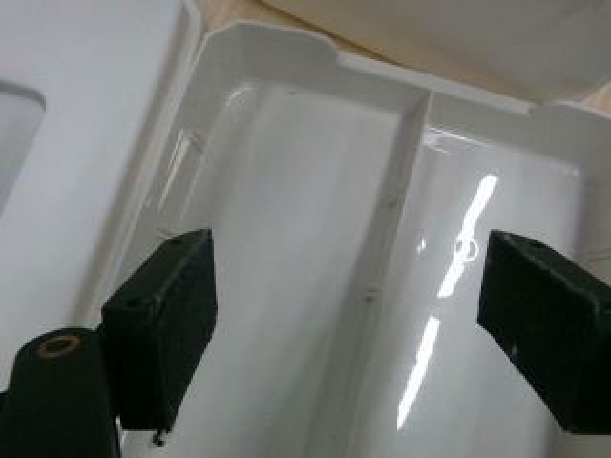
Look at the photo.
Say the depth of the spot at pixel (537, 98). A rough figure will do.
Approx. 6 inches
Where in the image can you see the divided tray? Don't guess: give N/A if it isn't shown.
(405, 237)
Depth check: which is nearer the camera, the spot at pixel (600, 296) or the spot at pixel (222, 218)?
The spot at pixel (600, 296)
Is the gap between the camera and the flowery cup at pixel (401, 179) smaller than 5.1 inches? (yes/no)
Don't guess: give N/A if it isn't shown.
N/A
